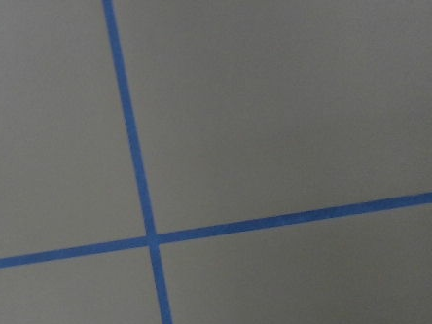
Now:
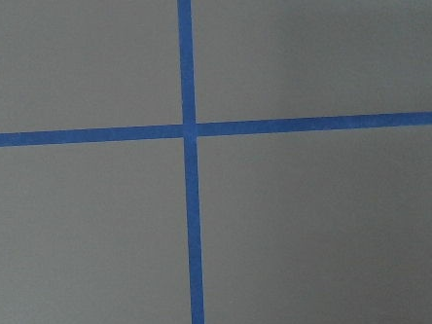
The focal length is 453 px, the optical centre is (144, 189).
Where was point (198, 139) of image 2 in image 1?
[160, 246]
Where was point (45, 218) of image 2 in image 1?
[49, 319]
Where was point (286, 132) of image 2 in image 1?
[230, 234]
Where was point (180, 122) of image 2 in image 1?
[144, 235]
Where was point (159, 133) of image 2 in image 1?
[128, 245]
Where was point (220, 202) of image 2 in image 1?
[184, 295]
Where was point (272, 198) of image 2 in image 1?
[226, 288]
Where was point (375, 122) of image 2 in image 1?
[303, 217]
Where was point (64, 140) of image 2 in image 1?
[57, 257]
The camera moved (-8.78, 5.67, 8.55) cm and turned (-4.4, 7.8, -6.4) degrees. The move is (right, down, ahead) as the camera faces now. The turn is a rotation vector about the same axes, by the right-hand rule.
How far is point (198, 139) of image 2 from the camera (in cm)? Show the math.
Match in image 1: (160, 246)
Lens distortion: small
With the camera's turn undone = (160, 246) rotated by (4.4, -7.8, 6.4) degrees = (94, 209)
Disparity in x = 94 − 198 = -104 px
Pixels from centre = 94 − 144 = -50 px
Depth = (focal length × move right − pixels from centre × move ahead) / disparity = (453 × (-8.78) − (-50) × 8.55) / (-104) = (-3977.34 − (-427.5)) / (-104) = -3549.84 / (-104) = 34.1 cm
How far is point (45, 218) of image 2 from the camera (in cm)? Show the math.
Match in image 1: (49, 319)
Lens distortion: small
With the camera's turn undone = (49, 319) rotated by (4.4, -7.8, 6.4) degrees = (-28, 272)
Disparity in x = -28 − 45 = -73 px
Pixels from centre = -28 − 144 = -172 px
Depth = (focal length × move right − pixels from centre × move ahead) / disparity = (453 × (-8.78) − (-172) × 8.55) / (-73) = (-3977.34 − (-1470.6)) / (-73) = -2506.74 / (-73) = 34.3 cm
